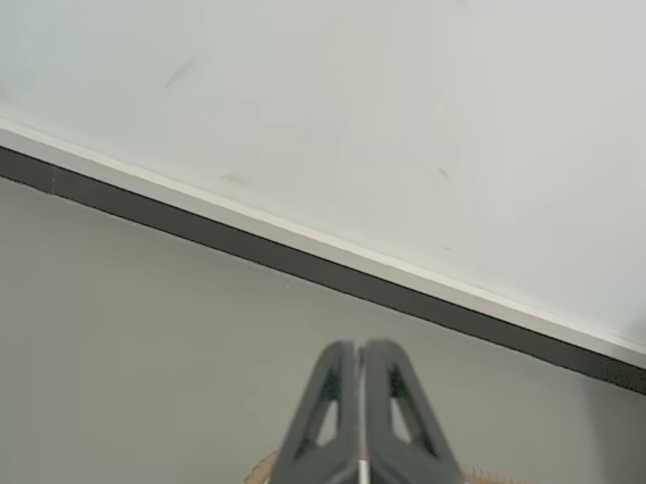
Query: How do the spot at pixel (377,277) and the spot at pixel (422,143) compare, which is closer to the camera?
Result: The spot at pixel (422,143).
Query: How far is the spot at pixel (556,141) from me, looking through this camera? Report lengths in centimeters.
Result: 65.3 centimeters.
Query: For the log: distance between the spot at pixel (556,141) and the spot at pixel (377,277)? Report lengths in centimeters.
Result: 25.3 centimeters.
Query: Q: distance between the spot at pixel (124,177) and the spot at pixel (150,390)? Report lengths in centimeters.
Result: 24.4 centimeters.
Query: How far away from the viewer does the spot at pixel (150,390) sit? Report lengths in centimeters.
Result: 59.6 centimeters.
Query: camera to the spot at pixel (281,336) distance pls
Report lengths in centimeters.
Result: 70.5 centimeters.
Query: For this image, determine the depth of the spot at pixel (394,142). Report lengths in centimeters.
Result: 67.2 centimeters.
